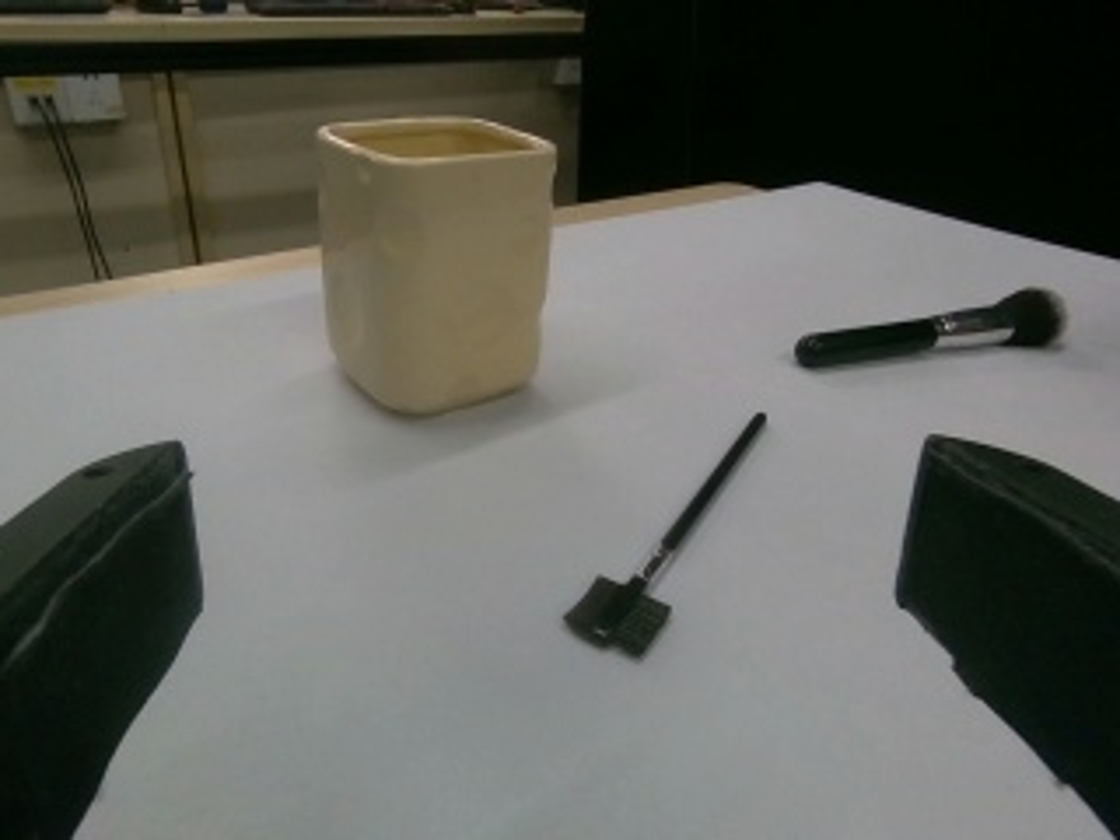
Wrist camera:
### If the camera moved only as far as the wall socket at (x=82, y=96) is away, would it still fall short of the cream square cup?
no

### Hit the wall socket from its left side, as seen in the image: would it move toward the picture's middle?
yes

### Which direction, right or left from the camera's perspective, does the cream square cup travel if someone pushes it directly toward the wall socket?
left

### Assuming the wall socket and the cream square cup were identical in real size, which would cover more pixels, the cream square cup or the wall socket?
the cream square cup

